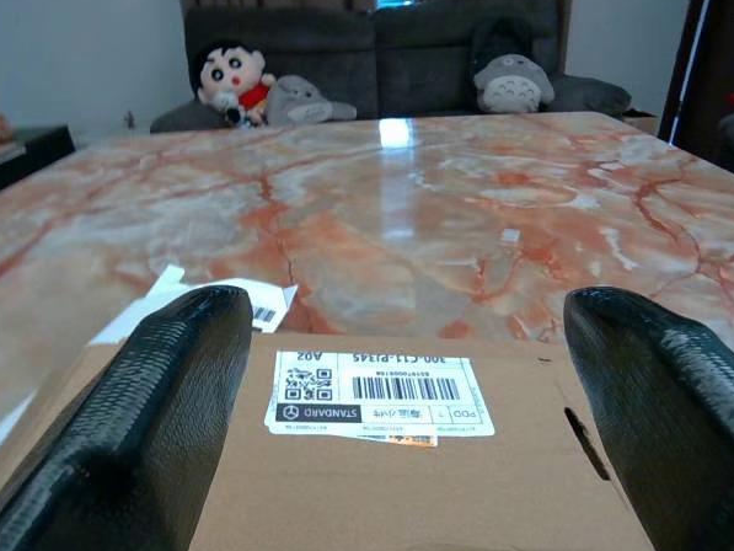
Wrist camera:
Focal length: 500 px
pixel (87, 277) to the white shipping label near (380, 392) straight line (centimeters): 29.4
nearer to lens (pixel (105, 406) / the white shipping label near (380, 392)): pixel (105, 406)
pixel (643, 165) to pixel (105, 406) dist (centimeters): 64.5
true distance pixel (508, 448) to pixel (530, 490) (centimeters): 2.0
nearest to cam (pixel (508, 448)|pixel (643, 165)): pixel (508, 448)
